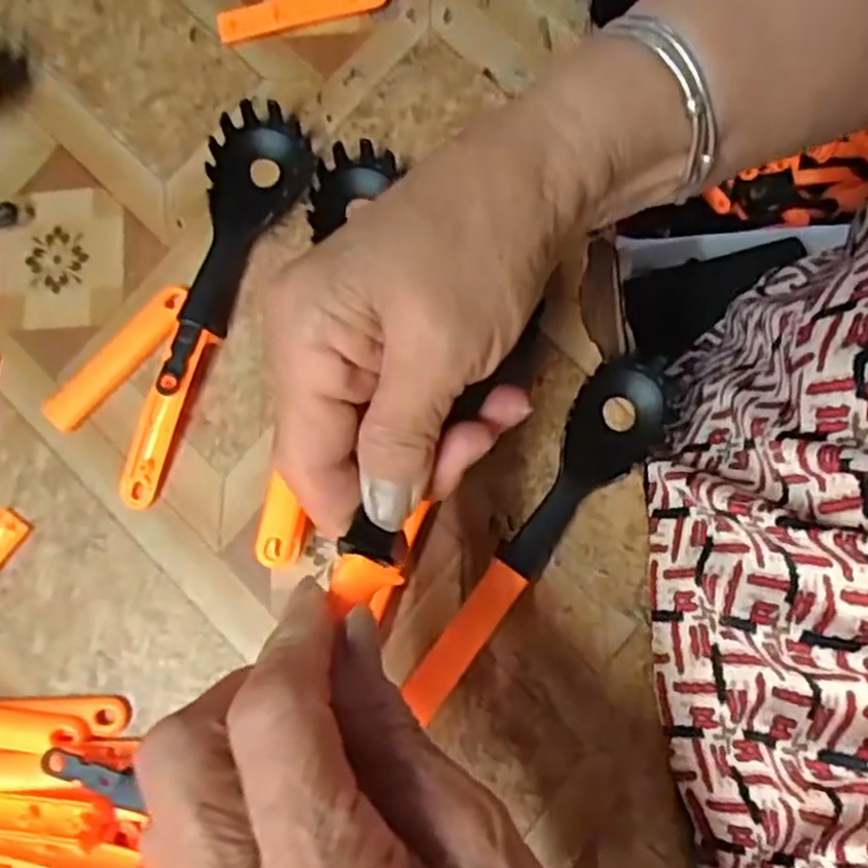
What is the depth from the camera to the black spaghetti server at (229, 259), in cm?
32.9
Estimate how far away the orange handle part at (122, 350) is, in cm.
32.9
